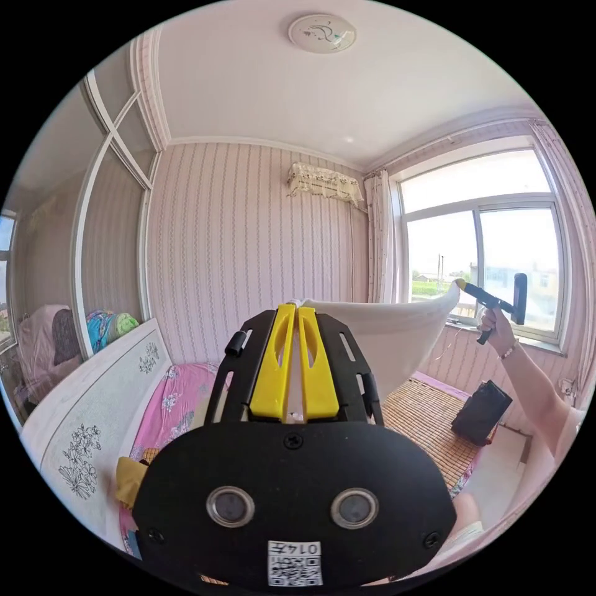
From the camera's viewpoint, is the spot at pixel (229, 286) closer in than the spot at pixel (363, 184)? Yep.
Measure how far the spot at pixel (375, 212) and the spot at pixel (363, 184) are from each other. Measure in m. 0.54 metres.
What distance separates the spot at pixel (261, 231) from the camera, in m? 1.71 metres.
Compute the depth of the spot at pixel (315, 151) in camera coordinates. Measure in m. 1.74 metres.
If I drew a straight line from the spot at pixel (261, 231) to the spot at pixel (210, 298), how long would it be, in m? 0.86 metres.
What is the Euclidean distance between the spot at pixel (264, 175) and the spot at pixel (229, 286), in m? 1.30 metres.
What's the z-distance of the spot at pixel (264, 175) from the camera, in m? 1.61 metres.
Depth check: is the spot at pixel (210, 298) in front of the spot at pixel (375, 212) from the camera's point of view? Yep.
